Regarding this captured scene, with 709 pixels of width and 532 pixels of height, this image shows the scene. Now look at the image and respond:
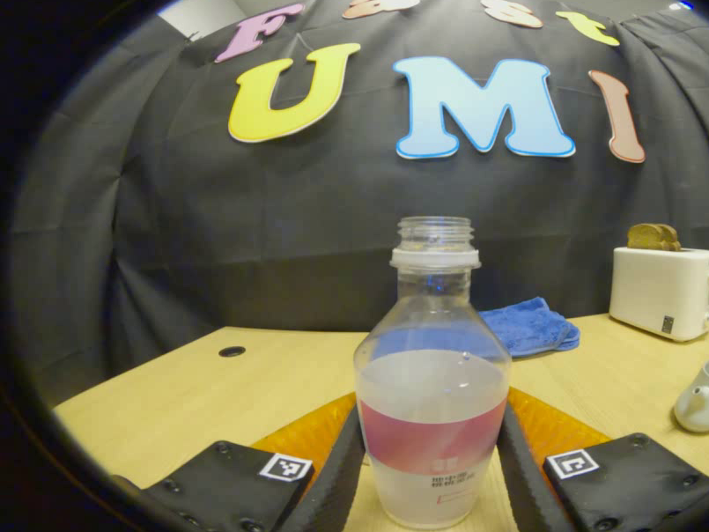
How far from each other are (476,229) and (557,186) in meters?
0.208

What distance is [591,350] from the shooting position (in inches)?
12.30

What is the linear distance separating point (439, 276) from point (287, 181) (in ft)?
1.832

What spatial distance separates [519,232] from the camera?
18.49 inches

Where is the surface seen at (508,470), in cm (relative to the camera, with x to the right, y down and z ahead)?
(5.1, 9.0, 6.7)

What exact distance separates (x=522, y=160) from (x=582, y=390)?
1.575 ft

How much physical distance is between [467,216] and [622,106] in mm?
583

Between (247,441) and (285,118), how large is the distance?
2.256 feet

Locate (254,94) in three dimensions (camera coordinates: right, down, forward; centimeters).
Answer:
(-30.5, -50.6, 59.0)

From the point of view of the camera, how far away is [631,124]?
0.343 meters

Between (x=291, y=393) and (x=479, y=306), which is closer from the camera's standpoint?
(x=291, y=393)

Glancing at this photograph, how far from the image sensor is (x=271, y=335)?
0.634 metres

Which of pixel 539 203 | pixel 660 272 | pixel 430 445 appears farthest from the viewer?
pixel 539 203

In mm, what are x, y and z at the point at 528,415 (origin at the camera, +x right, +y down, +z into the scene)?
(68, 73, 85)

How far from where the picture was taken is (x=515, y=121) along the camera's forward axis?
43.1 centimetres

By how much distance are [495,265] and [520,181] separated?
0.661 ft

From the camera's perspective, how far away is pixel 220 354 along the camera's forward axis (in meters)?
0.529

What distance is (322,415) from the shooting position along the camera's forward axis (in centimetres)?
11.0

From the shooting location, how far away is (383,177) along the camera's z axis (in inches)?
20.54

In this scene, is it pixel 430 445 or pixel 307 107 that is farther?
pixel 307 107

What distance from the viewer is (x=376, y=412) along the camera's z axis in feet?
0.292

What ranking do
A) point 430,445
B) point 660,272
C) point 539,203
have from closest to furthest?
1. point 430,445
2. point 660,272
3. point 539,203

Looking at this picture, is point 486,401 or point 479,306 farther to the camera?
point 479,306
